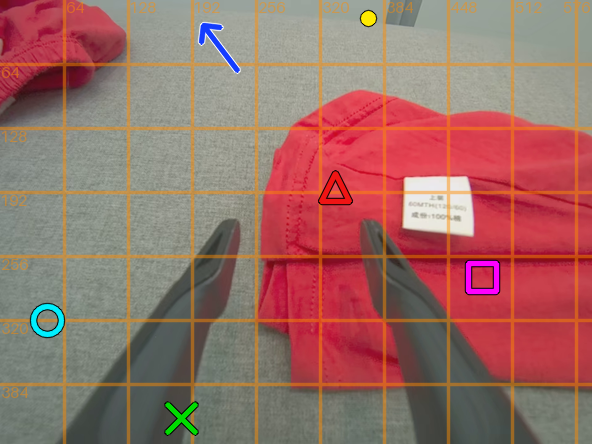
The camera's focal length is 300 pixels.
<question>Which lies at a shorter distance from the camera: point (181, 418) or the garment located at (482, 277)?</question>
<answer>point (181, 418)</answer>
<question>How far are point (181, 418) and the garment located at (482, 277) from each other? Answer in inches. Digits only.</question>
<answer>4.9</answer>
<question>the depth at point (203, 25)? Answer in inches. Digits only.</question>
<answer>11.6</answer>
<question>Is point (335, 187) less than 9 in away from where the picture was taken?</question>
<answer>yes</answer>
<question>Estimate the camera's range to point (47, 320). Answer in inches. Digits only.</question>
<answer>4.7</answer>
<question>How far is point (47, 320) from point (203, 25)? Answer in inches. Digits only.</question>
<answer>11.7</answer>
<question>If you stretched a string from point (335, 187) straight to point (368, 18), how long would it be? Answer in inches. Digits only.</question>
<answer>25.9</answer>
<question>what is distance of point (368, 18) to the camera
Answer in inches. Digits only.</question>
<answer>24.3</answer>
